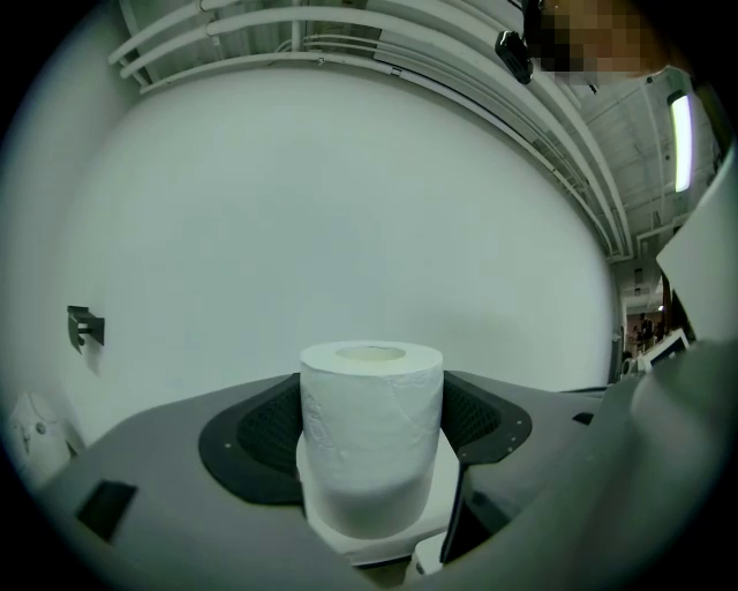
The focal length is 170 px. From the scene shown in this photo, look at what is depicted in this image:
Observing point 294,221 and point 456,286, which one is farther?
point 456,286

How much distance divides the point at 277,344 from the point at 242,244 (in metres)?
0.265

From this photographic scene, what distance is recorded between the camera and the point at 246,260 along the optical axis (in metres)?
0.371

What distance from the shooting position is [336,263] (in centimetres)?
42.4

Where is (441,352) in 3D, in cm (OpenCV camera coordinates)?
(20.3, 17.0, 46.7)

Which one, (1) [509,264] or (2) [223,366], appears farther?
(1) [509,264]

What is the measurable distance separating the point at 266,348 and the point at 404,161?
0.721 m

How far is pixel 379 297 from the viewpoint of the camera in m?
0.442

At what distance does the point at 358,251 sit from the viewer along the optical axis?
1.452 ft

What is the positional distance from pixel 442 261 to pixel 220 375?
67.7cm

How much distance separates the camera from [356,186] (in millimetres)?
467

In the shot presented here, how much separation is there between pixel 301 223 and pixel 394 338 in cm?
38.5

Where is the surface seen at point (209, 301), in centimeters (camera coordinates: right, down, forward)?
(-39.3, 2.0, 33.6)

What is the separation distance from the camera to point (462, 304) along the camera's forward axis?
50.4cm

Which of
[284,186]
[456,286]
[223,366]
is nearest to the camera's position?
[223,366]

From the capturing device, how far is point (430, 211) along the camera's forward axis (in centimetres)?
51.9

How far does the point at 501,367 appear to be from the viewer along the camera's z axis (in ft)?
1.709

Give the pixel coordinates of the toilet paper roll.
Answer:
[371,438]
